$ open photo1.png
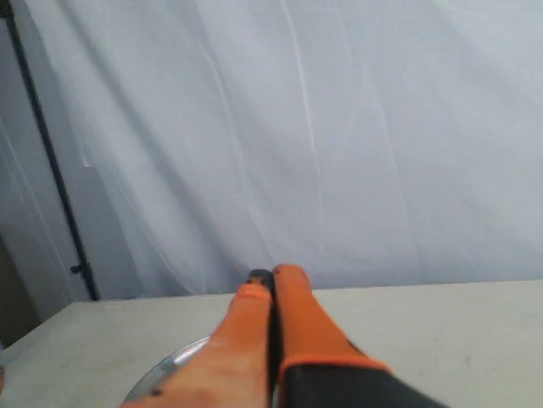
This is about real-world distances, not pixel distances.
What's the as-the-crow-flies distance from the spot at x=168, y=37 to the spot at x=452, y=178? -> About 525 millimetres.
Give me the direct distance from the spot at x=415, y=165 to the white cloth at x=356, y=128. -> Straight line: 110 millimetres.
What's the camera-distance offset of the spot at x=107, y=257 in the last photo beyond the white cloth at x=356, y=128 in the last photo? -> 296 millimetres.
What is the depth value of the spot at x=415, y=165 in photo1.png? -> 663 millimetres.
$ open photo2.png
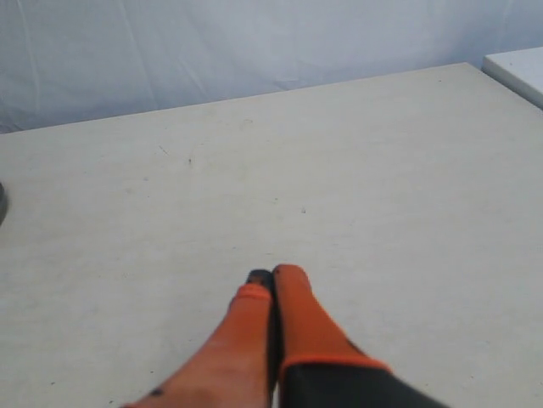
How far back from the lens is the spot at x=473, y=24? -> The spot at x=473, y=24 sits about 663 millimetres away.
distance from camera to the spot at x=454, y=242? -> It's 368 millimetres away.
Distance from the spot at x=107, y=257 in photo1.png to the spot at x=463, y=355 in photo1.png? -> It's about 757 millimetres.
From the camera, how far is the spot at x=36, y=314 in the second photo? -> That's 359 millimetres.
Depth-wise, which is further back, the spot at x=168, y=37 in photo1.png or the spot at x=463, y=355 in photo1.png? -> Probably the spot at x=168, y=37 in photo1.png.
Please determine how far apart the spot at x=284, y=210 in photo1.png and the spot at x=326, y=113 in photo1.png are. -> Around 197 millimetres.
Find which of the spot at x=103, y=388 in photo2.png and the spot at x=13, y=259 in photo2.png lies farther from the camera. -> The farther one is the spot at x=13, y=259 in photo2.png.
